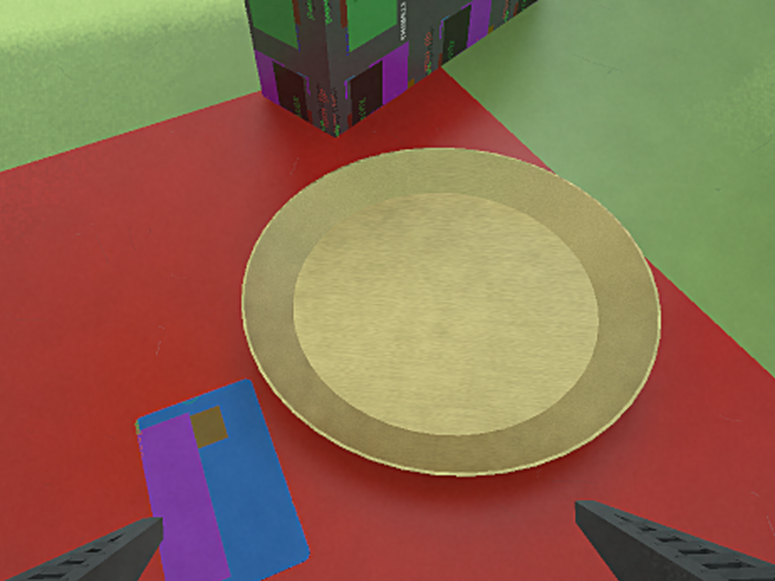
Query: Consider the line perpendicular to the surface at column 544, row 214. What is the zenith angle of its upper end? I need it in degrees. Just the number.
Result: 30
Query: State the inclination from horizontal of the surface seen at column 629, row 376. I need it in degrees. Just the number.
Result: 34
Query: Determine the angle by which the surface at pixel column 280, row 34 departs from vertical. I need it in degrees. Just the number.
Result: 0
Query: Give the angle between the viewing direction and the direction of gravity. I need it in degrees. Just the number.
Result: 38
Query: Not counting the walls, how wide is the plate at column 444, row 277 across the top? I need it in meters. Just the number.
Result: 0.19
